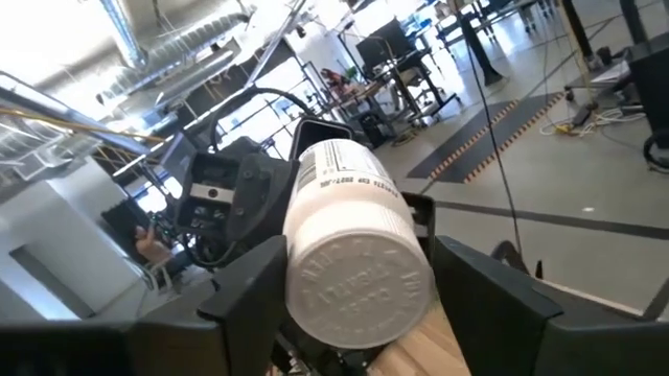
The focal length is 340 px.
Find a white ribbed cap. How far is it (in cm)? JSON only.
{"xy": [359, 286], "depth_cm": 9.5}
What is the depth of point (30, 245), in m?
4.207
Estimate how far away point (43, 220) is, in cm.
429.6
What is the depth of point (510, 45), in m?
4.580
